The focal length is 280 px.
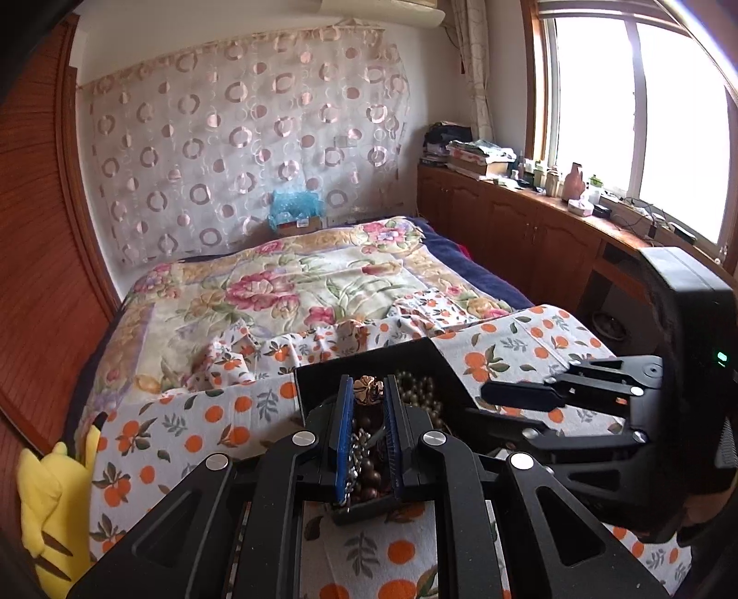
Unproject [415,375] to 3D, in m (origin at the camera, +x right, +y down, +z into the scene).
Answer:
(0.046, 0.060, 0.269)

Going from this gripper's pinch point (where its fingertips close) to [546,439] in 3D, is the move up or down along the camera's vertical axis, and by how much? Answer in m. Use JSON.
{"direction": "down", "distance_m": 0.027}

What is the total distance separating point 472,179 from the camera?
1535 millimetres

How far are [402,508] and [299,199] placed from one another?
76.14 inches

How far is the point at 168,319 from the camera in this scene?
32.20 inches

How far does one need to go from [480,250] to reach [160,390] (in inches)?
69.81

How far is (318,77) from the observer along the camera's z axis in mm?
1358

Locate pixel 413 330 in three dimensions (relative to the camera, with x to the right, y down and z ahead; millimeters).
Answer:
(106, 40, 662)

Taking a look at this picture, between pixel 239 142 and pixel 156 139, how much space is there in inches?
23.27

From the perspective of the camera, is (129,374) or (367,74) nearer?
(129,374)

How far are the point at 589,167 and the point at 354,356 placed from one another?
1654 millimetres

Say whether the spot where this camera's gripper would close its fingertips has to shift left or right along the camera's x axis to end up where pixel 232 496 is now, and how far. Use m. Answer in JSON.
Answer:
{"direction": "left", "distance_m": 0.037}

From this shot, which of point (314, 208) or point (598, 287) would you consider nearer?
point (598, 287)

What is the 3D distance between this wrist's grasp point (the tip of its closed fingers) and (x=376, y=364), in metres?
0.123

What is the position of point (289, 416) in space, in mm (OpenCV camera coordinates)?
(-76, 100, 254)

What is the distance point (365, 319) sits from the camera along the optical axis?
81.3cm

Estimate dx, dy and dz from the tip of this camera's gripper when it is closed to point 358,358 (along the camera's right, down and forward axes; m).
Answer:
(-0.008, 0.004, 0.113)

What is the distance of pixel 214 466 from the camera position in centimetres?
6.2

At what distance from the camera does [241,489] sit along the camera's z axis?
62mm

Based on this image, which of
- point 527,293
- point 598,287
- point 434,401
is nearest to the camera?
point 434,401

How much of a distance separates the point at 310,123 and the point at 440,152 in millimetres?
940

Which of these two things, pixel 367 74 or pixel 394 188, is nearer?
pixel 367 74

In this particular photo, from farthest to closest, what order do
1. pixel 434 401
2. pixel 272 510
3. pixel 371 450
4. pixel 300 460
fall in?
pixel 434 401 → pixel 371 450 → pixel 300 460 → pixel 272 510

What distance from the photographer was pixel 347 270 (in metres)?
1.068

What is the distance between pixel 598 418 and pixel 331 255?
3.602 ft

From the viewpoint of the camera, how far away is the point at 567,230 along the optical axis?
104.9 cm

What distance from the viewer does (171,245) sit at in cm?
159.5
